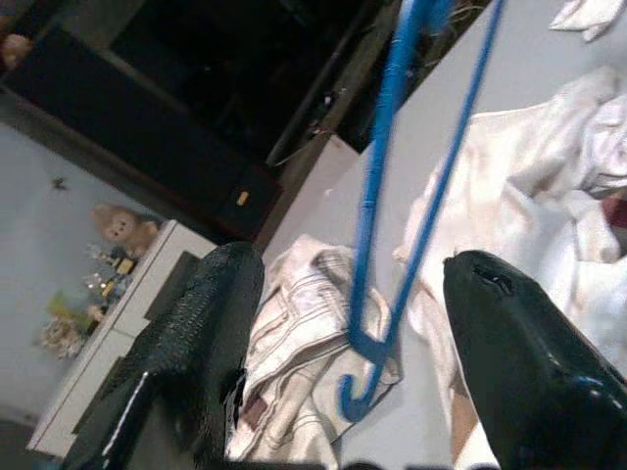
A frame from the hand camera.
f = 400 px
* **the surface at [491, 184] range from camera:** 338 mm
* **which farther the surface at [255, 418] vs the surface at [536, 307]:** the surface at [255, 418]
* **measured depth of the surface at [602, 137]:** 315 mm
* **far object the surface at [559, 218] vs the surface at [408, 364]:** the surface at [408, 364]
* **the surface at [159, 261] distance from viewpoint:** 1313 mm
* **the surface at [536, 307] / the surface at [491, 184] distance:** 295 mm
